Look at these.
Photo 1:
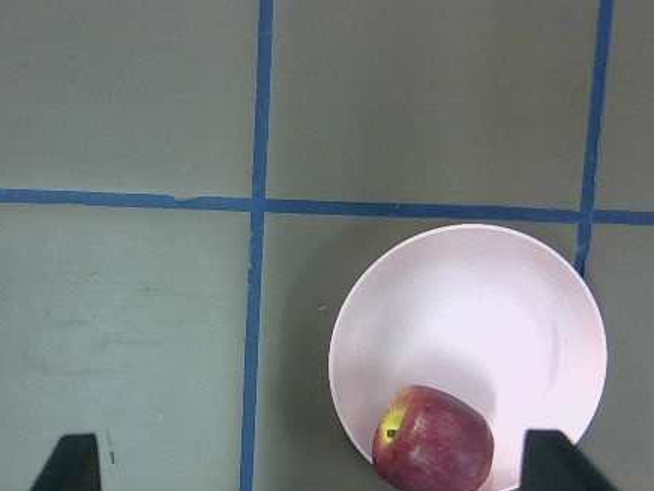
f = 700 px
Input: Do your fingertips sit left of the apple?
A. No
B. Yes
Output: B
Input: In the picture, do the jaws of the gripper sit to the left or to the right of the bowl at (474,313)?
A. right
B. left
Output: B
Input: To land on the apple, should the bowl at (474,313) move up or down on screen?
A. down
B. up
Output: A
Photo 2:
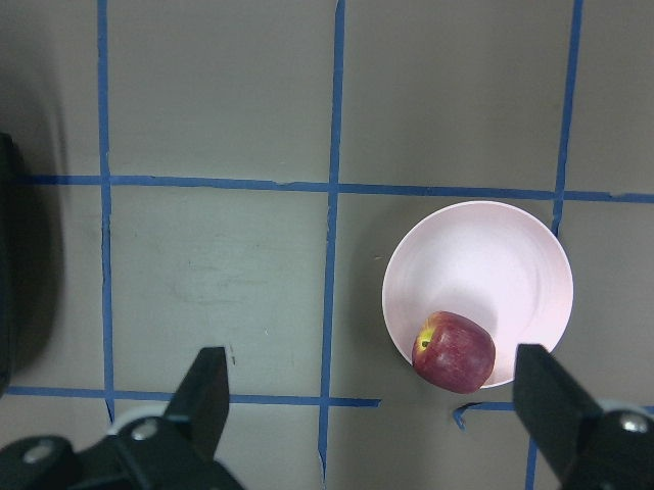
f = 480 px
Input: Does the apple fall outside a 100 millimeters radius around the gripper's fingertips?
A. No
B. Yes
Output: B
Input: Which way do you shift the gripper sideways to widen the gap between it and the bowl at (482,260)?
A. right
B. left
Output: B
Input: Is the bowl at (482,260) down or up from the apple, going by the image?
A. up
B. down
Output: A
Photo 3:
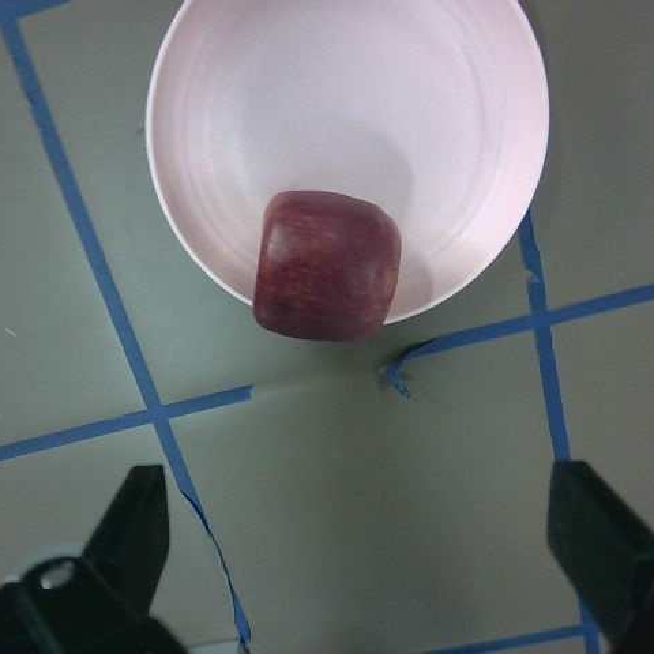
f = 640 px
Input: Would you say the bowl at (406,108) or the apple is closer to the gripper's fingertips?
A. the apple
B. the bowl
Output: A
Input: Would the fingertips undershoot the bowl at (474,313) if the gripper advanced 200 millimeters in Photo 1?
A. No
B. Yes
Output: B
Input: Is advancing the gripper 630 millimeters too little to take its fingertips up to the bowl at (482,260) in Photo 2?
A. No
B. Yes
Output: A
